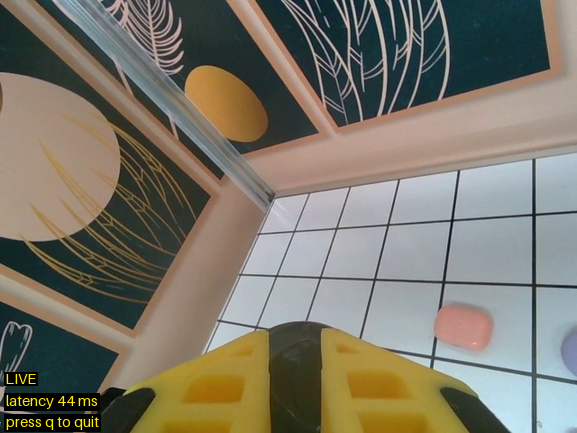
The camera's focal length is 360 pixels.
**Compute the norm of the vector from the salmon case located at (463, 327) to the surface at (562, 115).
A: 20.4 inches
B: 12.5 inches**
B: 12.5 inches

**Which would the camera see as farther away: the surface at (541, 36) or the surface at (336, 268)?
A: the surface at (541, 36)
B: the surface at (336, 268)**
B: the surface at (336, 268)

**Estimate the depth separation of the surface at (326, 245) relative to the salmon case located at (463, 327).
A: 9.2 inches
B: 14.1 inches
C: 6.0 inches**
A: 9.2 inches

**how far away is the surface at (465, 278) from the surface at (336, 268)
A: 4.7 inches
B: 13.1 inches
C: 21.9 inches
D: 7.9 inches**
D: 7.9 inches

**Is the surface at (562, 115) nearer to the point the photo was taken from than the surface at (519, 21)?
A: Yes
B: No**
B: No

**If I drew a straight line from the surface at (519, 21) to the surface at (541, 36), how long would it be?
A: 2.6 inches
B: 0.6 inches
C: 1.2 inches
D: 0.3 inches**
C: 1.2 inches

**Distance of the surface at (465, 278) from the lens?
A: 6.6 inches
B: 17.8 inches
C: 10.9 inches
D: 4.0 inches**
B: 17.8 inches

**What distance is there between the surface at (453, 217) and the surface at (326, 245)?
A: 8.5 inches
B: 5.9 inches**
A: 8.5 inches

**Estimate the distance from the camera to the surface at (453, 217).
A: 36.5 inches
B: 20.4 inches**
B: 20.4 inches

